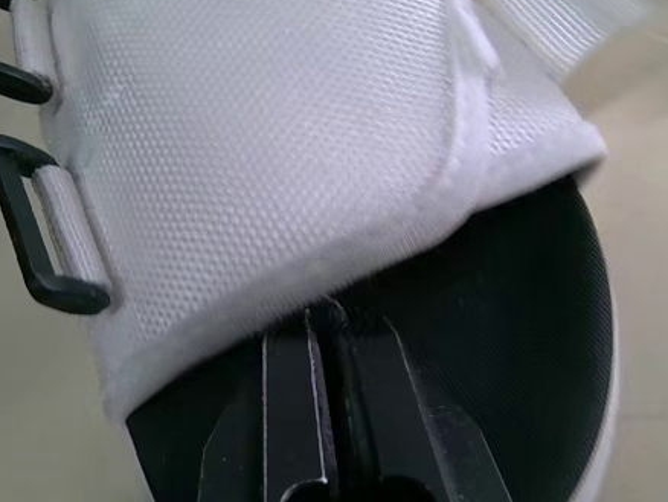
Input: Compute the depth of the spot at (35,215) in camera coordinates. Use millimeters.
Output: ~98mm
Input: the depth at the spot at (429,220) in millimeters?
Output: ~89mm
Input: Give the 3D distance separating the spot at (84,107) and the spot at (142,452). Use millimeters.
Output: ~65mm
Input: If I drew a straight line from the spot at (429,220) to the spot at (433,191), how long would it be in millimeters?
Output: ~4mm
